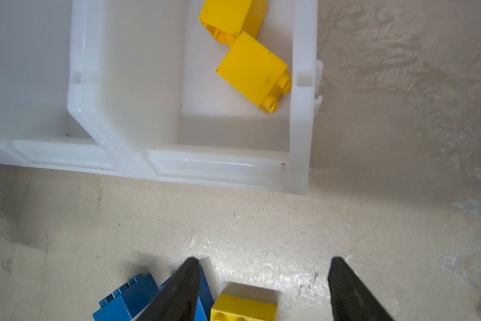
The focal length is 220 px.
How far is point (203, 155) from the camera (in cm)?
14.3
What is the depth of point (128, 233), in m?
0.21
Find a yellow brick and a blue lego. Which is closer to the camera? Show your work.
Yellow brick: at (253, 70), depth ≈ 14.7 cm
Blue lego: at (121, 305), depth ≈ 17.1 cm
Comparison: 14.7 < 17.1
Closer to the camera: yellow brick
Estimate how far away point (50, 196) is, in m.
0.23
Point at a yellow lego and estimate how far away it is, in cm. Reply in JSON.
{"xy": [236, 6], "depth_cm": 15.0}
